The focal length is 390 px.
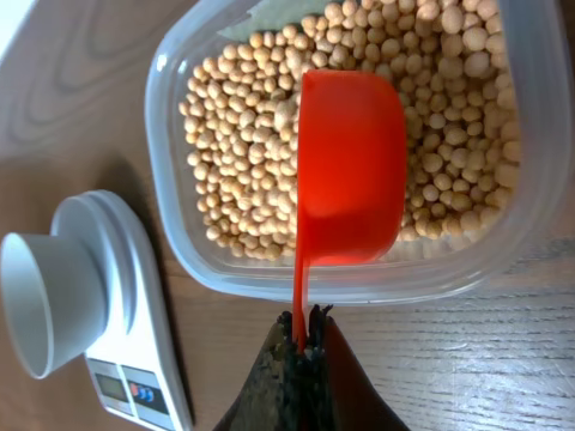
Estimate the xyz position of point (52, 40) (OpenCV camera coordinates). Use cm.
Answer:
(-25.7, -19.2, 42.5)

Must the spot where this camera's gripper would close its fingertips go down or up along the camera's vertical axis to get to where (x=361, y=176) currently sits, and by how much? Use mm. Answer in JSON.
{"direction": "up", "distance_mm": 44}

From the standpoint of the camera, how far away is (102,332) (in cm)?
32.8

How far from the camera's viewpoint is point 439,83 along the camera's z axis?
0.133m

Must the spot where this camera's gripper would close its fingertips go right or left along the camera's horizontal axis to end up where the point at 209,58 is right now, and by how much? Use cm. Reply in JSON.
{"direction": "left", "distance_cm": 3.6}

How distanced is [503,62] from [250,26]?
9.4 centimetres

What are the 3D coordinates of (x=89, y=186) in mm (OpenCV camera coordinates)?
(-207, -31, 408)

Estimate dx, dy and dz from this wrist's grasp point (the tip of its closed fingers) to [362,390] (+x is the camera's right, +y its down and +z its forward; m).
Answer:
(0.011, -0.006, -0.032)

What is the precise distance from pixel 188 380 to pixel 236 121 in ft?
0.805

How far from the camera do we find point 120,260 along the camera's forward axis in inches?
12.14

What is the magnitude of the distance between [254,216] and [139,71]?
0.215m

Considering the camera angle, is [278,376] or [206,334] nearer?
[278,376]

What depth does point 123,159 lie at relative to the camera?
35.2 cm

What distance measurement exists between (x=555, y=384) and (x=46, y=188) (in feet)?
1.775

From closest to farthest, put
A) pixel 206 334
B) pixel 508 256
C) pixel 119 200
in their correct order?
1. pixel 508 256
2. pixel 206 334
3. pixel 119 200

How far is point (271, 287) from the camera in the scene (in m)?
0.150

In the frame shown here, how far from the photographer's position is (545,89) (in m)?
0.086

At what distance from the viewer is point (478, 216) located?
0.122m

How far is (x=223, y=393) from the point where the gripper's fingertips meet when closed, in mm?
234

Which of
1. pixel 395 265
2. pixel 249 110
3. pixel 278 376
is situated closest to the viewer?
pixel 278 376

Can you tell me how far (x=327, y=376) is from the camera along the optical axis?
67 millimetres

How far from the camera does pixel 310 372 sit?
0.239 ft

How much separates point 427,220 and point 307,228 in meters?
0.060

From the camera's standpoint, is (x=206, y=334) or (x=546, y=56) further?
(x=206, y=334)

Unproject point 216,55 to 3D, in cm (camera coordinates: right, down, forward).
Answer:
(-3.1, -7.0, 17.1)

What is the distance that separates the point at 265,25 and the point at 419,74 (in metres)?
0.064

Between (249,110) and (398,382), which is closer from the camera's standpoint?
(249,110)
